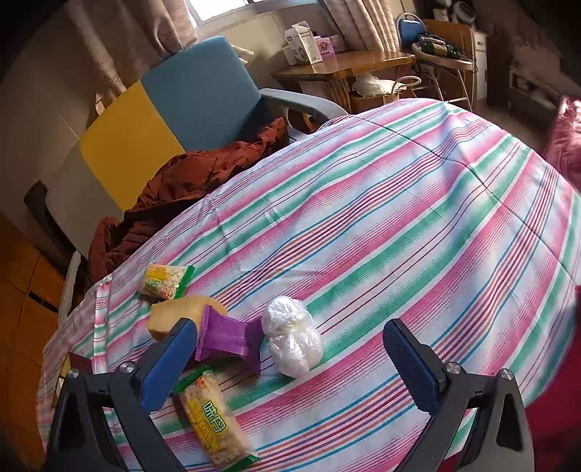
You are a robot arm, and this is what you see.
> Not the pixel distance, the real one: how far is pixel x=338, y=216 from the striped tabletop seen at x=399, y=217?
Roughly 7.3 centimetres.
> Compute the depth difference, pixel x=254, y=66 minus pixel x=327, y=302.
Roughly 63.8 centimetres.
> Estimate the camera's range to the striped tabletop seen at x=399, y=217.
Roughly 22.8 centimetres.
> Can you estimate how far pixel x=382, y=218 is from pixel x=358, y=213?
Roughly 3.0 centimetres.
